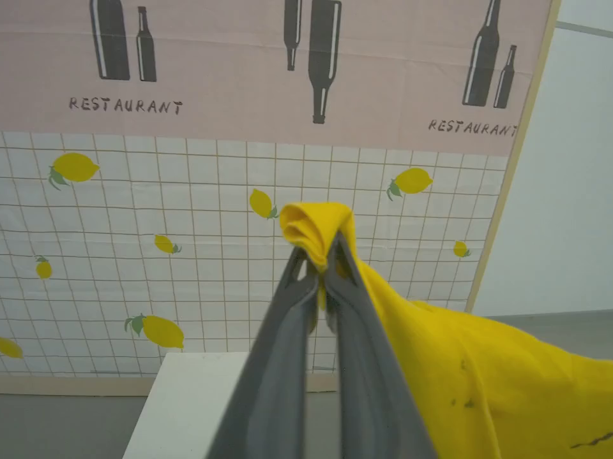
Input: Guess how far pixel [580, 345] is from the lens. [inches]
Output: 39.3 in
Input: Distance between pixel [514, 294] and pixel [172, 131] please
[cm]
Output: 106.3 cm
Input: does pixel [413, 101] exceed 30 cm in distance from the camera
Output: yep
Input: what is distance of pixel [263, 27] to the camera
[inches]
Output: 18.3 in
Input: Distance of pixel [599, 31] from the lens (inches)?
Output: 26.7 in
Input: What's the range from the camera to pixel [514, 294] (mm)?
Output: 973 mm
